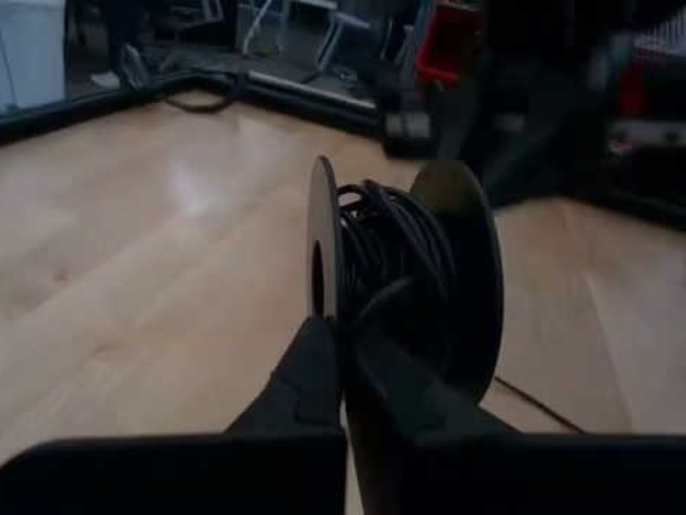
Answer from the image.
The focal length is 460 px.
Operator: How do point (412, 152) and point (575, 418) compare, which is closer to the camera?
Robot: point (575, 418)
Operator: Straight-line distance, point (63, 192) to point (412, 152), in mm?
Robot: about 249 millimeters
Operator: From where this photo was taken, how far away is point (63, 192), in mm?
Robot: about 318 millimeters
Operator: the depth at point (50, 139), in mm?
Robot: about 384 millimeters
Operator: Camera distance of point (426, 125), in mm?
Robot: about 287 millimeters
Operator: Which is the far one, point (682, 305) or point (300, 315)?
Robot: point (682, 305)
